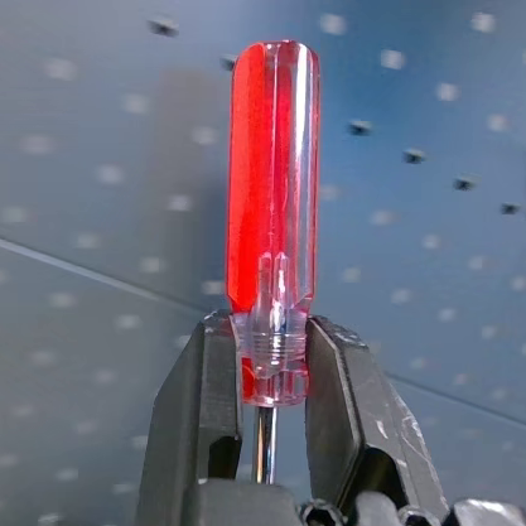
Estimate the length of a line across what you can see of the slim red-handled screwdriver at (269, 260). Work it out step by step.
True size ≈ 2.2 cm
Opposite edges: (228, 260), (315, 262)
Apparent size = √((315 − 228)² + (262 − 260)²) = 87 px
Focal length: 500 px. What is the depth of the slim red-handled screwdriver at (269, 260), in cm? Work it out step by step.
Depth = focal length × true size / apparent size = 500 × 2.2 / 87 = 12.6 cm
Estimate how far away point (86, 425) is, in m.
0.202
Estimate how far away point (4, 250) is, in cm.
17.5
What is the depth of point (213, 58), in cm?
17.1
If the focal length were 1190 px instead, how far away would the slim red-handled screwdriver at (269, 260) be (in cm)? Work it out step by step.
Depth = focal length × true size / apparent size = 1190 × 2.2 / 87 = 30.1 cm
